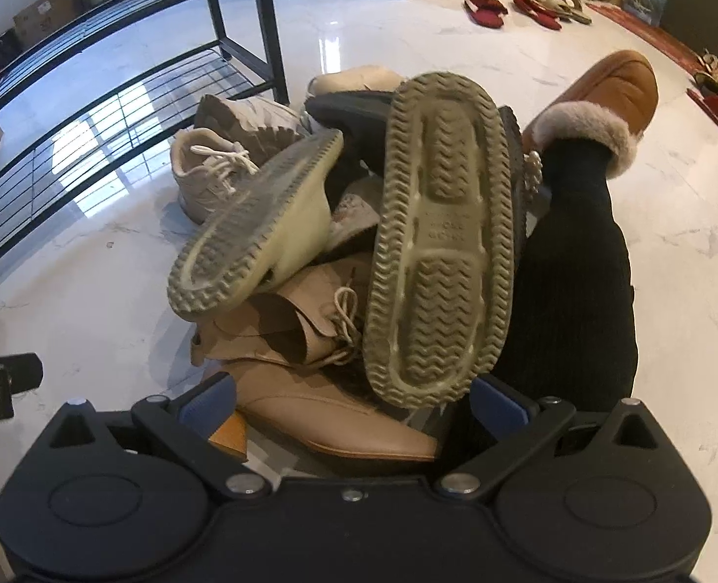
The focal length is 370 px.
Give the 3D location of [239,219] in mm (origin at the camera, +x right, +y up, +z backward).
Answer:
(-90, 54, -263)

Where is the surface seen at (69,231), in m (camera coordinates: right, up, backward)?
(-0.477, 0.100, -0.461)

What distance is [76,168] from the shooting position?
1.759 ft

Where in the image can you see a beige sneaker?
(209,175)

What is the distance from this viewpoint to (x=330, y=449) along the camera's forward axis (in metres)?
0.263

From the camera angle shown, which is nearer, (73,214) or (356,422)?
(356,422)

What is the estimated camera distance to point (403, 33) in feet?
2.442

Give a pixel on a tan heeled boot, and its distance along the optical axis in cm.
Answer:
[322,401], 28.8 cm

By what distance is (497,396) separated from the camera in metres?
0.104

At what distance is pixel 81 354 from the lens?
366 millimetres

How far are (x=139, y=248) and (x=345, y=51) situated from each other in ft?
1.965

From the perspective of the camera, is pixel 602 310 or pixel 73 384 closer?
pixel 602 310

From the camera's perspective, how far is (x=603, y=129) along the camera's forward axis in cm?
35.1

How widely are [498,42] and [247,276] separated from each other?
3.097ft

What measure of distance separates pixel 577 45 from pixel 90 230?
1352 millimetres

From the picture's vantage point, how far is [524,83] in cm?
64.0

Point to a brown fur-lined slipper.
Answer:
[613,97]

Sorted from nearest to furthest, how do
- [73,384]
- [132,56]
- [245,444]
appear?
[245,444] → [73,384] → [132,56]

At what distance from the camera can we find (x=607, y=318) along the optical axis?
26.5cm

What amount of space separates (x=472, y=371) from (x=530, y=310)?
0.083m

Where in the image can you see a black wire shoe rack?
[81, 115]
